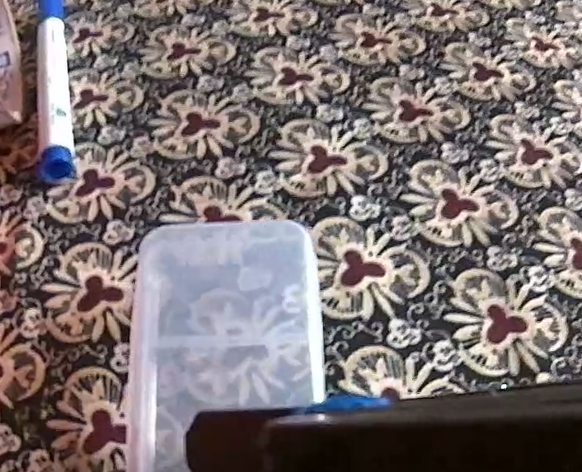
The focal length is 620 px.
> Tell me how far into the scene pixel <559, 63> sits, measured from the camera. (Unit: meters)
approximately 0.277 m
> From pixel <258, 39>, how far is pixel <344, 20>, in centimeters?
approximately 4.5 cm
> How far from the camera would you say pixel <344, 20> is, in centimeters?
approximately 28.7 cm
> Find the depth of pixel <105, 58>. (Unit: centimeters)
approximately 27.0 cm
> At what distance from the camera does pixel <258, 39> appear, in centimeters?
approximately 27.6 cm
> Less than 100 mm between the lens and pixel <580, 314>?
no
